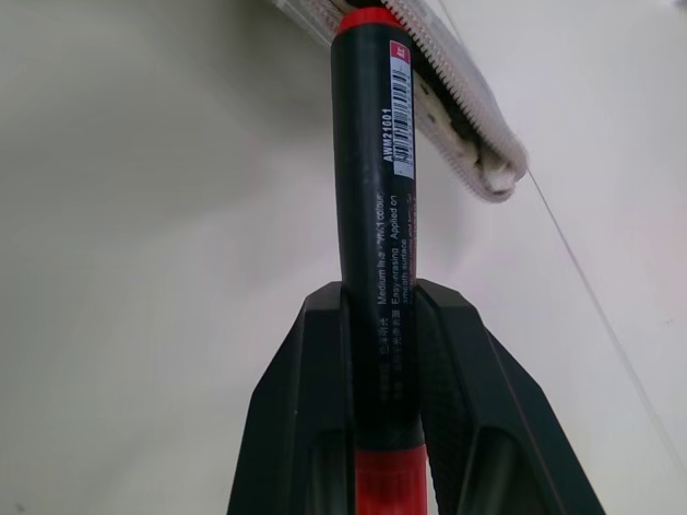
Depth estimate for the red marker at pixel (374, 160), please.
~8.5 cm
What's the camera's distance to the point at (363, 232)?
~8.5 cm
What's the camera's distance to the point at (590, 273)?
~28.5 cm
